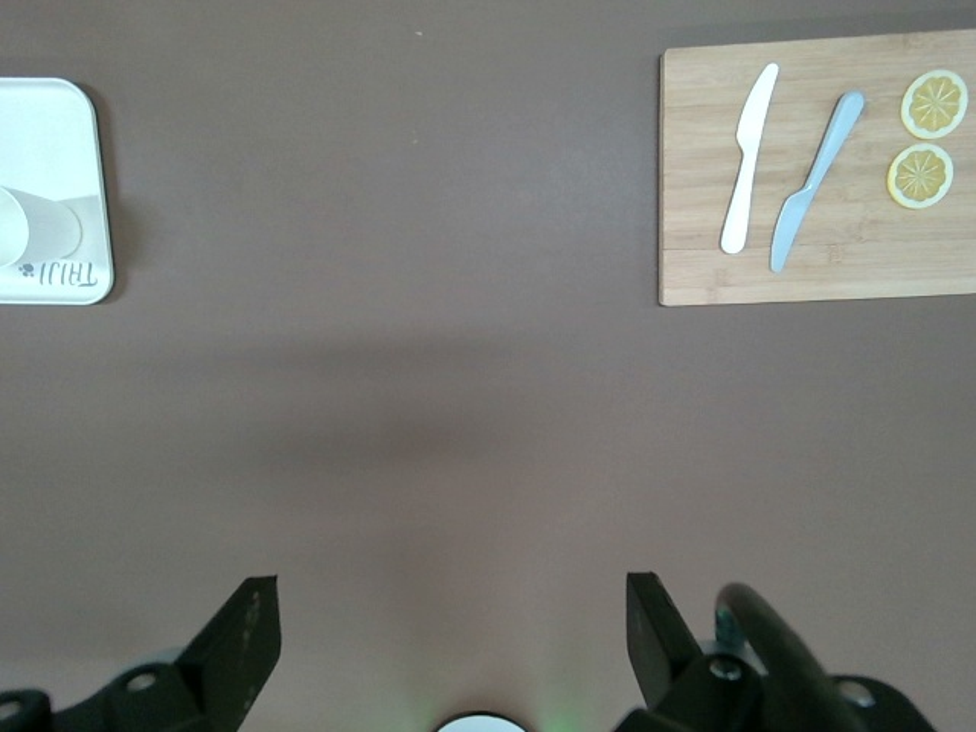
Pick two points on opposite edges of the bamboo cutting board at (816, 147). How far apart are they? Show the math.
Real span ~ 23.9 cm
Opposite edges: (813, 40), (822, 300)
Span in pixels = sqrt((822 - 813)**2 + (300 - 40)**2) = 260 px
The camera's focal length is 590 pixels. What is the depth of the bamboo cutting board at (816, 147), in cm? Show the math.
Distance from the camera = focal length * real span / span in pixels = 590 * 23.9 / 260 = 54.2 cm
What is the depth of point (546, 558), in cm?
65.9
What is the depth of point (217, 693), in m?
0.12
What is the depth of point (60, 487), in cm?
66.5
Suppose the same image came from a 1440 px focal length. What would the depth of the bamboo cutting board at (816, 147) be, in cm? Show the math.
Distance from the camera = focal length * real span / span in pixels = 1440 * 23.9 / 260 = 132.4 cm
